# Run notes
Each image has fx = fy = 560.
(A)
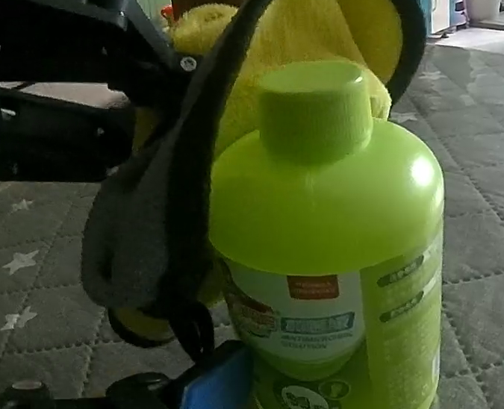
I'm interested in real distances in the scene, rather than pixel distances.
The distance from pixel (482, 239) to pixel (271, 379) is 6.7 inches.
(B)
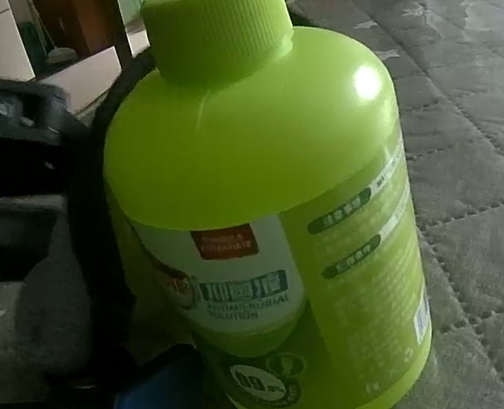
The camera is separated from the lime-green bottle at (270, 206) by 4.3 inches.
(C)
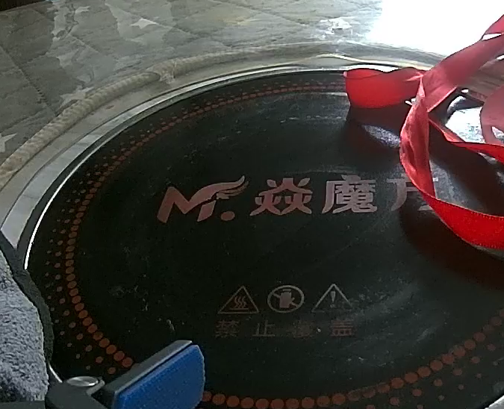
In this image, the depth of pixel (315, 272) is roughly 7.1 inches.
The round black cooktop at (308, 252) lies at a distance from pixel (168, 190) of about 2.8 inches.
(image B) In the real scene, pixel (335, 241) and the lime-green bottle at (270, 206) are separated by 0.7 inches, point to point.
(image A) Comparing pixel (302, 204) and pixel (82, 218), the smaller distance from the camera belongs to pixel (302, 204).
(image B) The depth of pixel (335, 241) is 4.6 inches.
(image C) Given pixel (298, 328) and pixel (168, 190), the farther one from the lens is pixel (168, 190).
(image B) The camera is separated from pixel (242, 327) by 5.0 inches.
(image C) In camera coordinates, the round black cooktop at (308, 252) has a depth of 7.5 inches.
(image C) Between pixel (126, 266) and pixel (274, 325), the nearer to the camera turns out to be pixel (274, 325).
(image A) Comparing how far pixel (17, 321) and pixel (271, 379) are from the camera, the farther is pixel (17, 321).
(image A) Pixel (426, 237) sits 5.5 inches from the camera.
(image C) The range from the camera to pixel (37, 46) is 16.3 inches.
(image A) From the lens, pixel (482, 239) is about 11.1 inches away.
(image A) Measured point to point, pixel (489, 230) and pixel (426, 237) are 6.6 inches apart.
